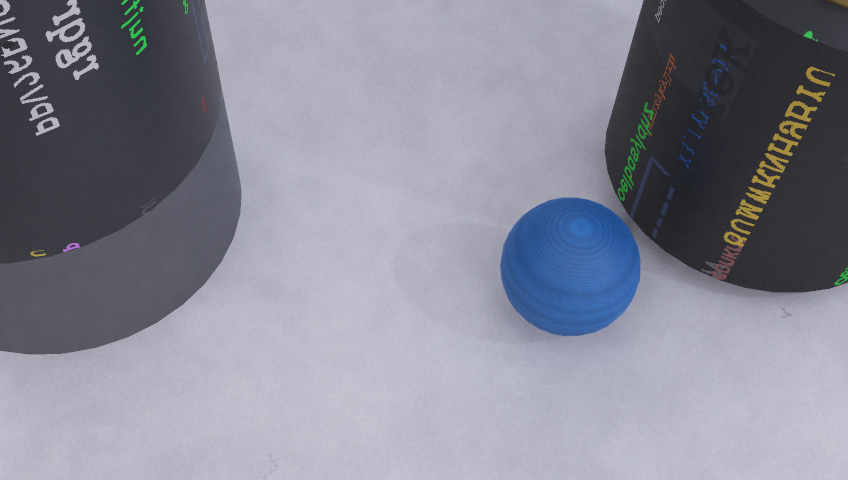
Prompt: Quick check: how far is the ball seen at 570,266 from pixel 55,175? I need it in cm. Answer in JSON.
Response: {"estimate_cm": 10.9}

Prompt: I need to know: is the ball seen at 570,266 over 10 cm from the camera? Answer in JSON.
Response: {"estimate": true}

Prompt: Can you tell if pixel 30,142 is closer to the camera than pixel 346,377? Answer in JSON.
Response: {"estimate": true}

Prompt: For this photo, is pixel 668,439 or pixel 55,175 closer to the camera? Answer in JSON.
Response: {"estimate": "pixel 55,175"}

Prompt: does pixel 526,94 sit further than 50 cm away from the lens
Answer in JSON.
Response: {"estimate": false}

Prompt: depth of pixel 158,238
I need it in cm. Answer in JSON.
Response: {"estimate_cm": 21.9}

